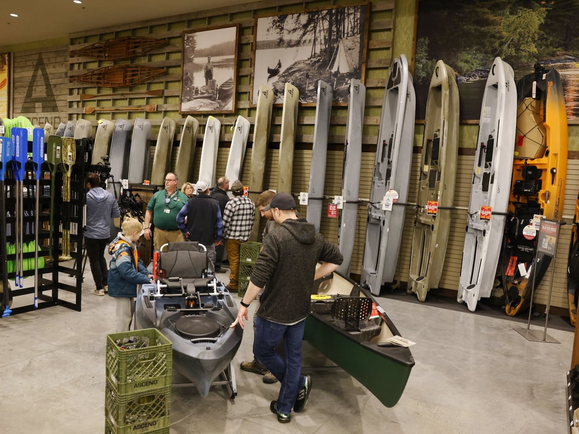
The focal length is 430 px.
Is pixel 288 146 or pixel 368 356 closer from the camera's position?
pixel 368 356

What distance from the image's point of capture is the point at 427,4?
6.06 m

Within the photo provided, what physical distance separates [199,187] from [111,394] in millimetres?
3194

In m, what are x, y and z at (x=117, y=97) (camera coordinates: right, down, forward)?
(-3.55, -2.46, 8.92)

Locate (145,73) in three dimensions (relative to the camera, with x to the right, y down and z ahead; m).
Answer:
(-2.83, -2.83, 8.51)

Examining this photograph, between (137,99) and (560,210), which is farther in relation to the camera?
(137,99)

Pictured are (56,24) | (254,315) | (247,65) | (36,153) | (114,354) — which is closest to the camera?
(114,354)

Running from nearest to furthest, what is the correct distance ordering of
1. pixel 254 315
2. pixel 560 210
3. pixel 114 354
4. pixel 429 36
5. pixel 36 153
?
pixel 114 354
pixel 254 315
pixel 36 153
pixel 560 210
pixel 429 36

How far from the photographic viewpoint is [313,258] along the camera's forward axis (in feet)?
8.57

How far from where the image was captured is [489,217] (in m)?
5.24

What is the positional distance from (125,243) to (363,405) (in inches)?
84.9

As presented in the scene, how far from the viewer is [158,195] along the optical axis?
554 cm

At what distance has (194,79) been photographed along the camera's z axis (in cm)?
795

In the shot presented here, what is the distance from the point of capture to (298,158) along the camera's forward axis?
6.96m

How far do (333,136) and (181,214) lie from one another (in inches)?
106

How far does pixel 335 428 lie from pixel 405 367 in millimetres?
635

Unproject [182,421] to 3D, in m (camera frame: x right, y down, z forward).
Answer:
(-0.66, 1.26, 2.67)

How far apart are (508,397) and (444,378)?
46cm

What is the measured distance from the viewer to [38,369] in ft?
10.7

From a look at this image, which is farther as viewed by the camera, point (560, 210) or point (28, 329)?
point (560, 210)

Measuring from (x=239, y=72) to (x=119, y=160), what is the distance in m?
2.82

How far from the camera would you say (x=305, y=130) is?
697cm

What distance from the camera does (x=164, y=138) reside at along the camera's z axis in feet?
25.8
